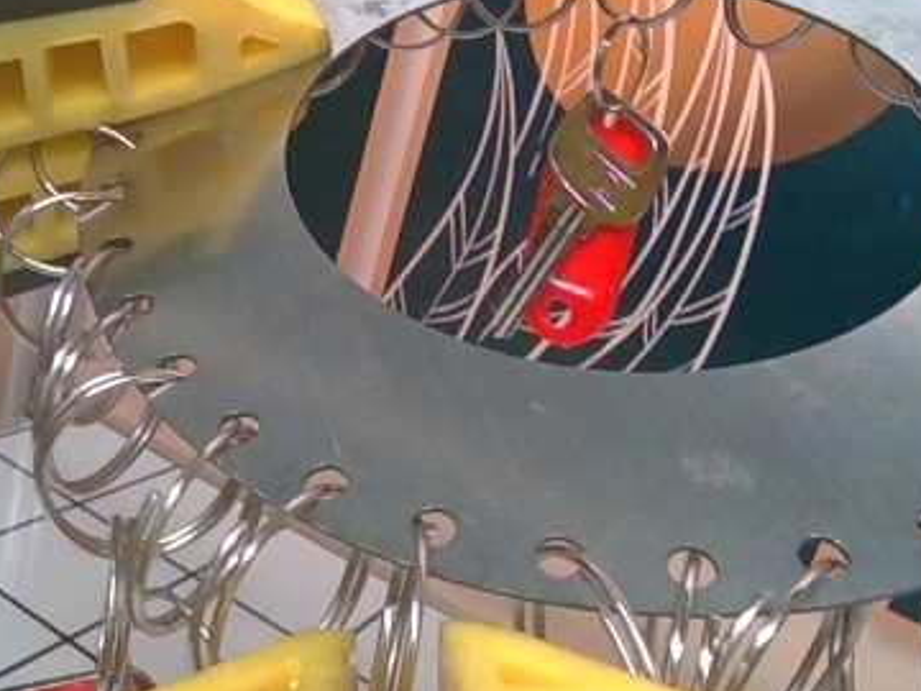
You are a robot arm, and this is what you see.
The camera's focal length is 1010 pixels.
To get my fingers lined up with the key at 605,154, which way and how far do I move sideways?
Right: 3.4 cm
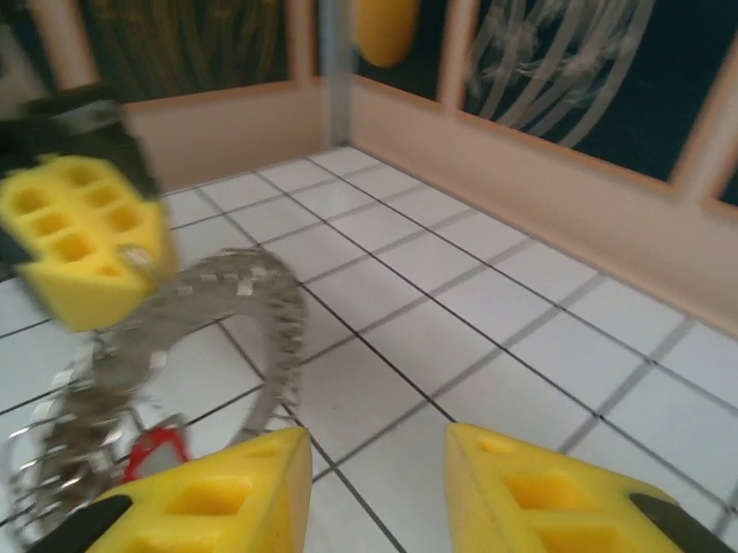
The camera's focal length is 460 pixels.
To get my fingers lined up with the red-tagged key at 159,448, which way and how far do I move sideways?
Left: 7.5 cm
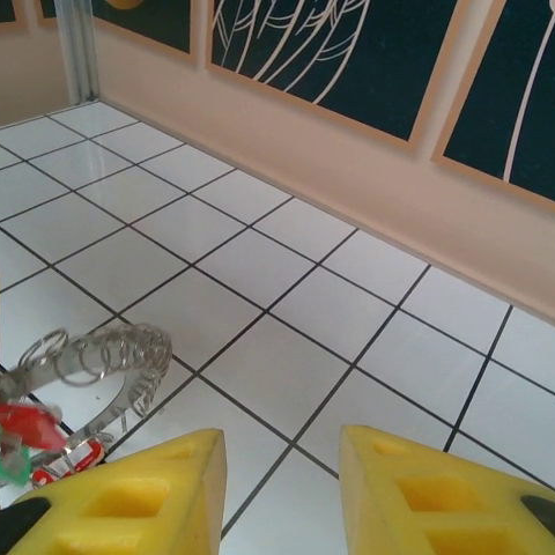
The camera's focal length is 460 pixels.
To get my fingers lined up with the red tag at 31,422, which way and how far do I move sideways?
Left: 10.8 cm
